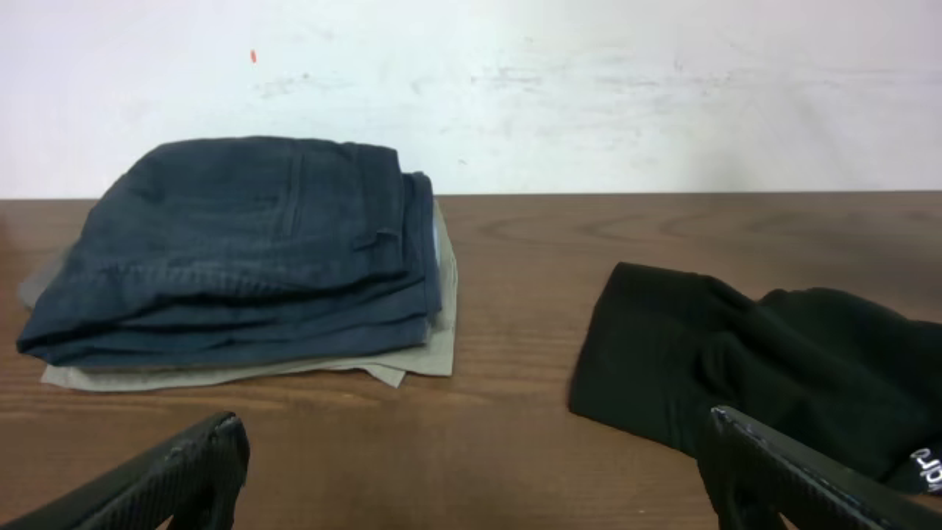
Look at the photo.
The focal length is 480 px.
<question>Compared with the dark cloth at pixel (253, 252), is the black garment at pixel (810, 358) on the right or the left in the picture?
[A] right
[B] left</question>
<answer>A</answer>
<question>Relative to the dark cloth at pixel (253, 252), is the black garment at pixel (810, 358) up or down in the image?
[A] up
[B] down</question>
<answer>B</answer>
